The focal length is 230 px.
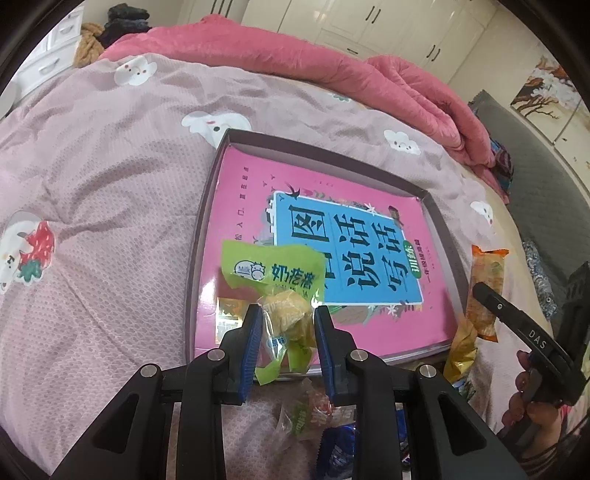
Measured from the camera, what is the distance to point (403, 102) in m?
0.548

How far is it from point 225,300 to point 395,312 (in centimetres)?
15.6

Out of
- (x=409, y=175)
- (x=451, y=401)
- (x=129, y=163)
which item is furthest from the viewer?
(x=409, y=175)

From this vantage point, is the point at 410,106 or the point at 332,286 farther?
the point at 410,106

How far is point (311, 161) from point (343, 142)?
107 millimetres

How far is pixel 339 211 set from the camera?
24.1 centimetres

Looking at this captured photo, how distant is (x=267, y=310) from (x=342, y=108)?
1.447ft

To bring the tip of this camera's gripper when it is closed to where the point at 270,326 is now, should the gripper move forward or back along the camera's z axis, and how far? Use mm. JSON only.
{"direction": "back", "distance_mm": 21}

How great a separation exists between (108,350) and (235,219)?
145mm

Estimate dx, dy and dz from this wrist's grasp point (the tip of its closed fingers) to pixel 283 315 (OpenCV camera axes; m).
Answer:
(-0.003, -0.005, -0.024)

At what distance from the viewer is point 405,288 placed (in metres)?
0.219

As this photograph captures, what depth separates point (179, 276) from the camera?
151 millimetres

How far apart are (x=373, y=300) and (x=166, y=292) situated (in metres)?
0.172

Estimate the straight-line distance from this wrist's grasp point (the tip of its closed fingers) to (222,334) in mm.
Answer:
51

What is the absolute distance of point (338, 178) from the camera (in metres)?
0.271

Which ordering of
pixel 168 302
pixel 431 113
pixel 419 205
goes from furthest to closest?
pixel 431 113 > pixel 419 205 > pixel 168 302

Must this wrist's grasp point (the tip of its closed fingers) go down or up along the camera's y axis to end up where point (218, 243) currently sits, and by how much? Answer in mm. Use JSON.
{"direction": "up", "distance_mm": 43}

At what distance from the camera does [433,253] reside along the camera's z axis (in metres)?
0.268

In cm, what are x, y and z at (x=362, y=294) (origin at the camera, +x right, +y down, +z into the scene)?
(6.5, 3.7, 19.6)

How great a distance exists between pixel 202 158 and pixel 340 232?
0.158 m

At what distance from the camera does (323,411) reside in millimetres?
107

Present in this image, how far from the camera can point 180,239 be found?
0.538 feet

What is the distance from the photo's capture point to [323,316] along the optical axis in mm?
101

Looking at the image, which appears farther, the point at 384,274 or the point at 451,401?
the point at 384,274

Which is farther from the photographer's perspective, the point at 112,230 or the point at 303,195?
the point at 303,195

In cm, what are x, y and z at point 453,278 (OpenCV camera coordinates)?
(21.6, 3.3, 24.6)

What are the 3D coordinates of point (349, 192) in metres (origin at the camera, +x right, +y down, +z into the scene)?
(0.071, -0.074, 0.265)
